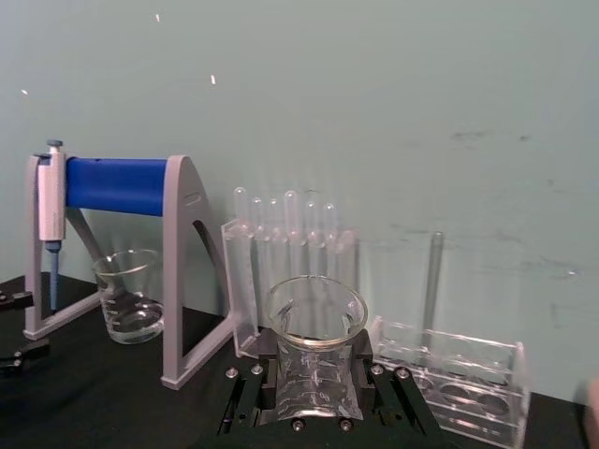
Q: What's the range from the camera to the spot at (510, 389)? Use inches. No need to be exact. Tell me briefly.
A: Measured from the camera, the spot at (510, 389) is 15 in away.
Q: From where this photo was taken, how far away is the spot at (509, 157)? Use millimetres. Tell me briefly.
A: The range from the camera to the spot at (509, 157) is 347 mm.
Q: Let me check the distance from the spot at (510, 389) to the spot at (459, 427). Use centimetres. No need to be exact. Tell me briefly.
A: The real-world distance between the spot at (510, 389) and the spot at (459, 427) is approximately 8 cm.
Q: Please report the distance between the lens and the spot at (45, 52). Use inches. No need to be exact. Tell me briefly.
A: The spot at (45, 52) lies at roughly 23 in from the camera.
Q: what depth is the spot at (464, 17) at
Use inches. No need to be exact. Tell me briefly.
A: Measured from the camera, the spot at (464, 17) is 13 in away.
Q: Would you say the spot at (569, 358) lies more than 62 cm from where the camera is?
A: No
